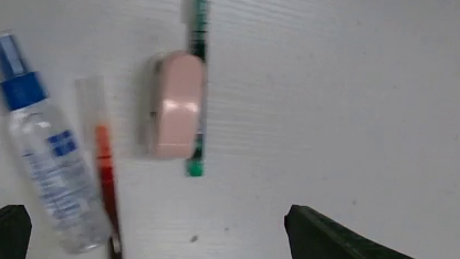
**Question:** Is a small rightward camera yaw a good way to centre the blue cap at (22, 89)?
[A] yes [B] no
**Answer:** B

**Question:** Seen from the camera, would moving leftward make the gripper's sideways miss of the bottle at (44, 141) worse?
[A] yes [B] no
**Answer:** B

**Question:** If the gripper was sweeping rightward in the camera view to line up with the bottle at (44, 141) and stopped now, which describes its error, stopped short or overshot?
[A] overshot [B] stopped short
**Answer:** A

